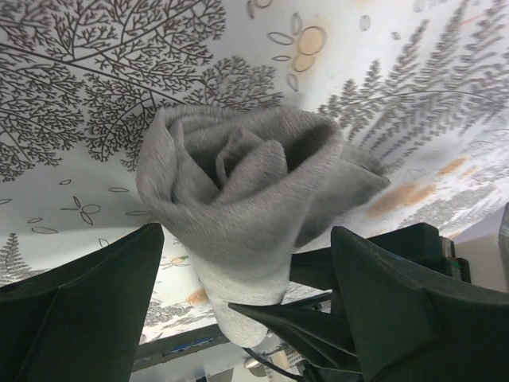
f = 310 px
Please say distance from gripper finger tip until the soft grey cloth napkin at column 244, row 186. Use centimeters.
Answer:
approximately 4.5 cm
